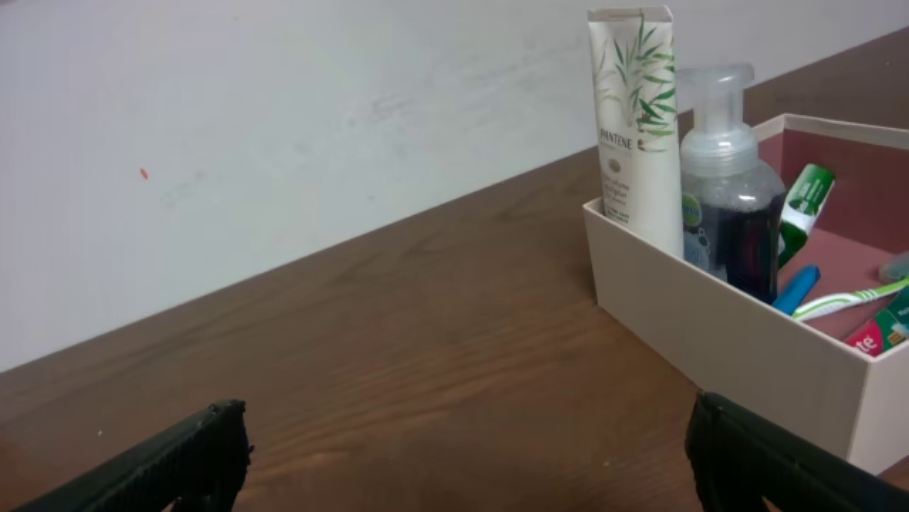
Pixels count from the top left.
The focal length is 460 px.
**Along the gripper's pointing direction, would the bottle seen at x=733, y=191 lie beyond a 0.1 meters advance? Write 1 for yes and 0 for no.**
1

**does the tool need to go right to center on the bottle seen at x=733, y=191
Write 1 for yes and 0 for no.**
1

